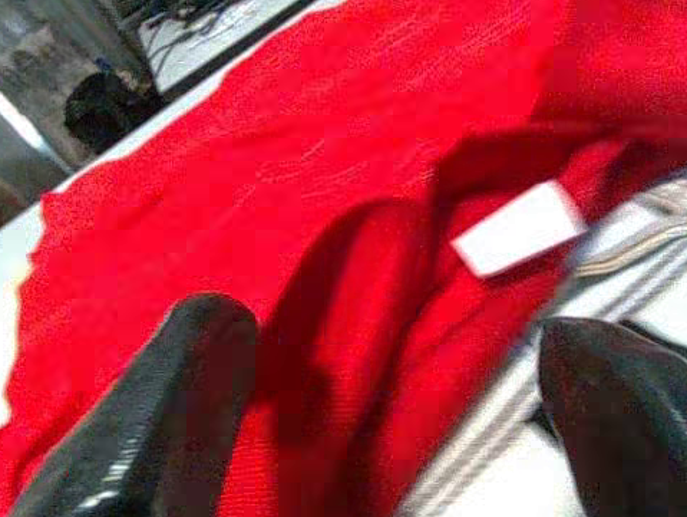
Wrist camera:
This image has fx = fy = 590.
* **the point at (72, 375) range from camera:** 10.0 inches
* **camera proximity the point at (147, 259) vs the point at (190, 76):** the point at (147, 259)
* **more distant: the point at (159, 61) or the point at (376, 124):** the point at (159, 61)
* **the point at (347, 466) z distance from camera:** 5.1 inches
* **range the point at (72, 375) to the point at (147, 259):** 3.3 inches
* **estimated 3D distance, the point at (376, 124) to the point at (595, 104):** 6.2 inches
* **distance camera to the point at (595, 104):** 5.6 inches
